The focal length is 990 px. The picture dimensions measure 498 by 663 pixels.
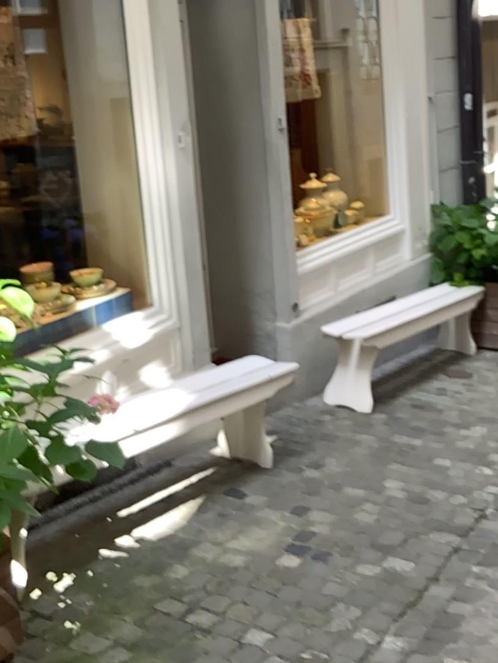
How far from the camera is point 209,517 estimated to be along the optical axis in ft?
13.3

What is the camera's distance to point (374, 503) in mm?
4229

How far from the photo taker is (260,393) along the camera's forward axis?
4.30 meters

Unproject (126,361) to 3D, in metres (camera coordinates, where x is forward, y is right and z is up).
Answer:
(4.39, -0.54, -0.13)

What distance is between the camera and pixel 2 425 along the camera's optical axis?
99.3 inches

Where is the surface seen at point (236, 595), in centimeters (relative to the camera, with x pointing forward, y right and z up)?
(342, -4, -88)

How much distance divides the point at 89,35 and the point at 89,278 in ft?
3.81

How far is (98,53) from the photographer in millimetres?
4525

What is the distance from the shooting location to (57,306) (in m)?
4.33

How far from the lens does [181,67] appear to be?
465 cm

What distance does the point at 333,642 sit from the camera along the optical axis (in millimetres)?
3124

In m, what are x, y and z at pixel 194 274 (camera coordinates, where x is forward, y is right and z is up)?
(4.78, -0.26, 0.28)

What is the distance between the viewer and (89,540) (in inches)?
152
